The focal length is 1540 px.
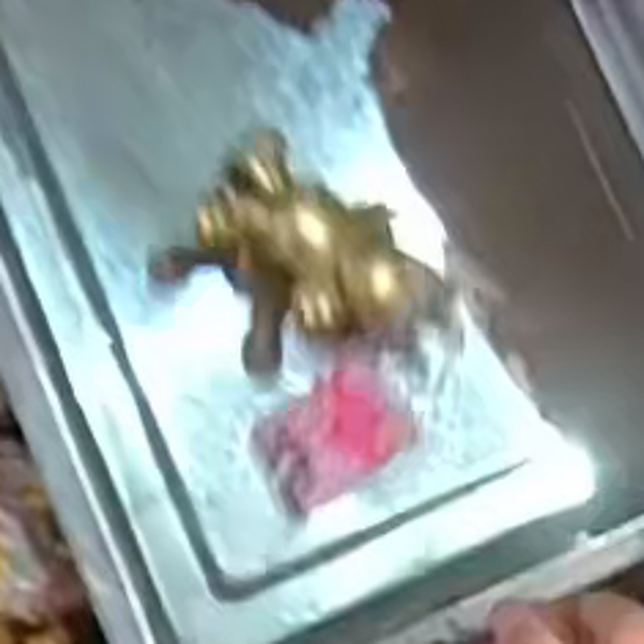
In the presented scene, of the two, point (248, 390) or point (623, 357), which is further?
point (623, 357)

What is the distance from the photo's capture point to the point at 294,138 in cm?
68.7

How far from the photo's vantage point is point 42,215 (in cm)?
64.8

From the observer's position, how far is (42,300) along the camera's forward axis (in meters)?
0.637

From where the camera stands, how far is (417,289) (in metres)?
0.653

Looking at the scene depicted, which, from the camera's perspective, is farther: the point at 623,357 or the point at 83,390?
the point at 623,357

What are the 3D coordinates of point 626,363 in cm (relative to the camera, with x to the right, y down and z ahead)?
(14.5, 1.9, 73.7)

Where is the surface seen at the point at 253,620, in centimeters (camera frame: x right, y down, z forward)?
(-2.8, 12.2, 63.6)

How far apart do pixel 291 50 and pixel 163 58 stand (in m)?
0.059

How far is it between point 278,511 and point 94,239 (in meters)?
0.139

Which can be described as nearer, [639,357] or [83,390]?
[83,390]

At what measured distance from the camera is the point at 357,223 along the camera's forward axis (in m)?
0.650

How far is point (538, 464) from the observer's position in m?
0.678

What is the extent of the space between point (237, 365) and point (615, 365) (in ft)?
0.633

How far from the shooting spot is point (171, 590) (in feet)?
2.073

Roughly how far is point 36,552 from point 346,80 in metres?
0.251

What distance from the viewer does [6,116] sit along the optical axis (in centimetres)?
65.4

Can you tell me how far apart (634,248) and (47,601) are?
319mm

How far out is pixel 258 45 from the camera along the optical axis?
0.694 m

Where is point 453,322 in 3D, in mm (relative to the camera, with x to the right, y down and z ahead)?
(58, 0, 677)

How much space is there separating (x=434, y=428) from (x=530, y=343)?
4.07 inches
